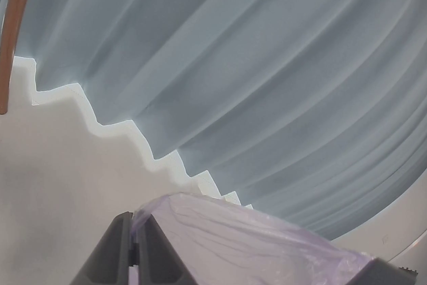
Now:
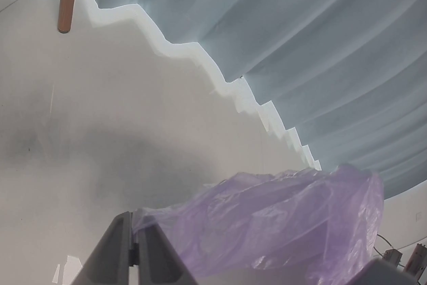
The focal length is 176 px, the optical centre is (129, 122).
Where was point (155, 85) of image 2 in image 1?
[80, 167]
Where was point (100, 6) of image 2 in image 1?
[38, 88]
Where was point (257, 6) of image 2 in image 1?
[185, 92]
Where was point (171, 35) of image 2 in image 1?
[103, 116]
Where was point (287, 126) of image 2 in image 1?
[223, 192]
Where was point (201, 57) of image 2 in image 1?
[135, 133]
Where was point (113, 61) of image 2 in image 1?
[42, 144]
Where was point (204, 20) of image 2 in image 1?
[136, 104]
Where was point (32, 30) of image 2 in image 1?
out of view
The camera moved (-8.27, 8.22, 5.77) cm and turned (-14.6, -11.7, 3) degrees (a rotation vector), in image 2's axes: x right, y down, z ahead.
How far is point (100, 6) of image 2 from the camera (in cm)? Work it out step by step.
In image 1: (38, 88)
Lens distortion: too large to triangulate
Estimated depth: about 36.6 cm
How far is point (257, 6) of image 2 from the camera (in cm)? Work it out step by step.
In image 1: (185, 92)
Lens distortion: too large to triangulate
Estimated depth: about 31.6 cm
